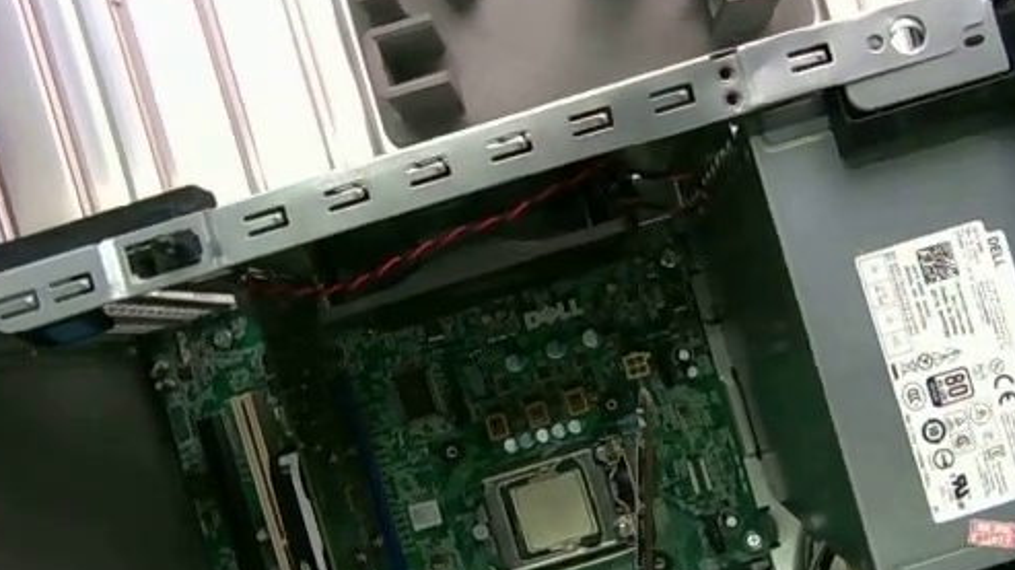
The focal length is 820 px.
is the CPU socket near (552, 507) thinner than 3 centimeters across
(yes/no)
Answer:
No
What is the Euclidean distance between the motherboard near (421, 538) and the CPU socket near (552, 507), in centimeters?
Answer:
It's about 6.2 centimeters.
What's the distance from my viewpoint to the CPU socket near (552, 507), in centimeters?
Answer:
36.2 centimeters from the camera.
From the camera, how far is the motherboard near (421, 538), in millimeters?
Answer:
368 millimeters from the camera.
